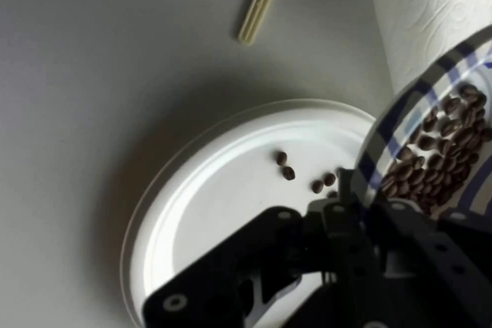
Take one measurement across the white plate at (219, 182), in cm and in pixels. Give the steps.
Real span ≈ 17.9 cm
Opposite edges: (121, 264), (350, 106)
Span in pixels = √((350 - 121)² + (264 - 106)²) = 278 px
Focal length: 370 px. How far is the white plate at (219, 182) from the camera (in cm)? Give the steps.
Depth = focal length × real span / span in pixels = 370 × 17.9 / 278 = 23.8 cm
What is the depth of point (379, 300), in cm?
7.7
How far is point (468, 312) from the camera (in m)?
0.074
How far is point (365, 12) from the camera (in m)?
0.237
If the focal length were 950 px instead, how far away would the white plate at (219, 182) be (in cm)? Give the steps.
Depth = focal length × real span / span in pixels = 950 × 17.9 / 278 = 61.2 cm
